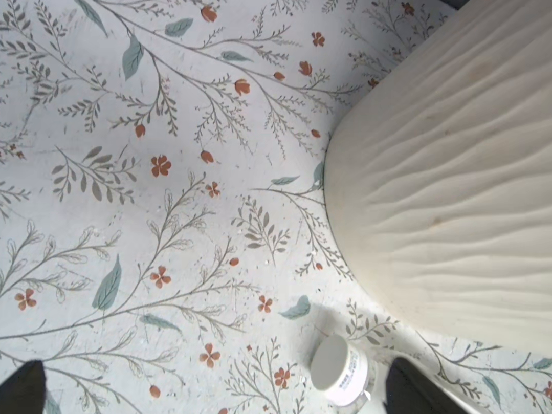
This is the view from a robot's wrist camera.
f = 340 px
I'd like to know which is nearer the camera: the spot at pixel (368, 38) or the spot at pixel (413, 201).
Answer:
The spot at pixel (413, 201) is in front.
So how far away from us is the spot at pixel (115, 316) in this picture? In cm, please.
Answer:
I'd say 22.3 centimetres.
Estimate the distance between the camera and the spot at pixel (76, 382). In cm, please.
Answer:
20.5 centimetres from the camera.
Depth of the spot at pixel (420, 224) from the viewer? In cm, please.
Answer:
Looks like 23.1 centimetres.
